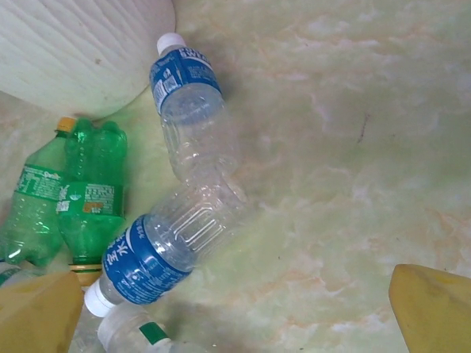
Question: If the camera rolled a full turn around its lens axis, which side of the image would the green bottle @ (89, 205) be on, right or left?
Answer: left

Question: Viewing this photo upside down, on which side of the green bottle @ (89, 205) does the white cap @ (167, 40) appear: left or right?
Answer: left

